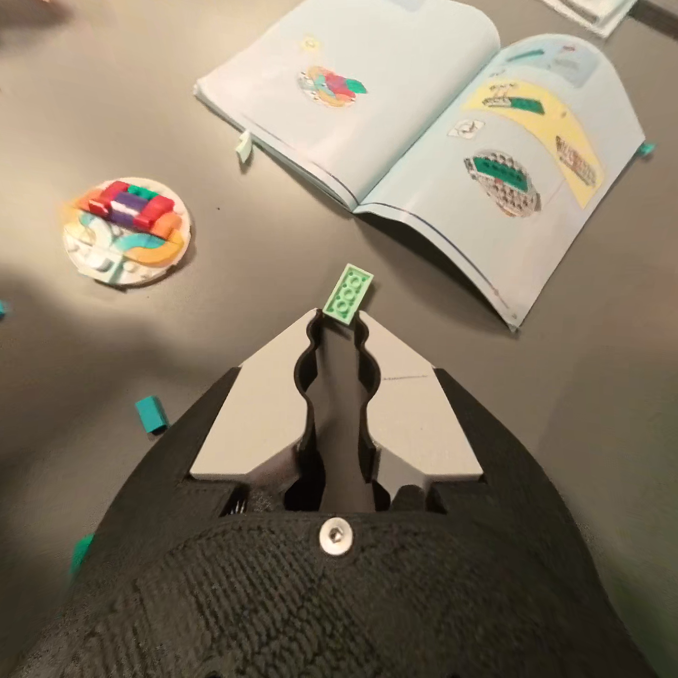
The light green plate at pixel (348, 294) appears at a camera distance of 155 millimeters.
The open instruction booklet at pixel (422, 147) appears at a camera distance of 173 millimeters.
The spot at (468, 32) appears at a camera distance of 192 millimeters.
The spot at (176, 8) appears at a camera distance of 192 millimeters.
